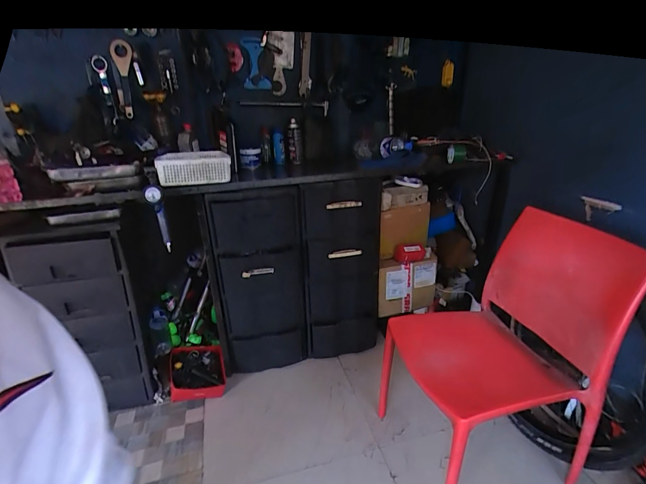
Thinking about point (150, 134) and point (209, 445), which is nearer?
point (209, 445)

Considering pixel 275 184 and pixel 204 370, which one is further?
pixel 204 370

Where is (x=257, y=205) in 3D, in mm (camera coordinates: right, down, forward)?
(-235, -132, 1286)

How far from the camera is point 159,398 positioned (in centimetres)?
139.4

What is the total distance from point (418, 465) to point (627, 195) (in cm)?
109.1

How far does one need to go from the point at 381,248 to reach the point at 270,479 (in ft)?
3.049

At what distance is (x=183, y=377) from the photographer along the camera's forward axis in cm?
141.5

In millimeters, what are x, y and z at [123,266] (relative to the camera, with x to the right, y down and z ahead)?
(-697, 85, 1240)

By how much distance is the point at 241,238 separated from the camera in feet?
4.281

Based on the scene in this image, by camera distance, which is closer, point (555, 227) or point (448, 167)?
point (555, 227)

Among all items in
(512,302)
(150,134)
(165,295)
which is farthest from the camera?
(165,295)

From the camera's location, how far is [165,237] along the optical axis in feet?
3.781

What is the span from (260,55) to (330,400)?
143.4cm

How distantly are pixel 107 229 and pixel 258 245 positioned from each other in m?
0.497

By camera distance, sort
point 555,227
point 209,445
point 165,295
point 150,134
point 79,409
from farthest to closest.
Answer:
point 165,295 > point 150,134 > point 209,445 > point 555,227 > point 79,409

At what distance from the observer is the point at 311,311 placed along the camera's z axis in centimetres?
150.7

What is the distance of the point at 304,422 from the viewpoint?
4.319 feet

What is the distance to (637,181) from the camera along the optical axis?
1099 millimetres

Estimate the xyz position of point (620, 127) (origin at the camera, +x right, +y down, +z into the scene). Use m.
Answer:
(0.855, -0.328, 1.034)

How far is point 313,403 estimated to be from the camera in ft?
4.509

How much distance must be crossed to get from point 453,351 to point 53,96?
1.635 meters

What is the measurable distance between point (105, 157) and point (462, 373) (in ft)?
4.221

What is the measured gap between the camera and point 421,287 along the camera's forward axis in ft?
5.204
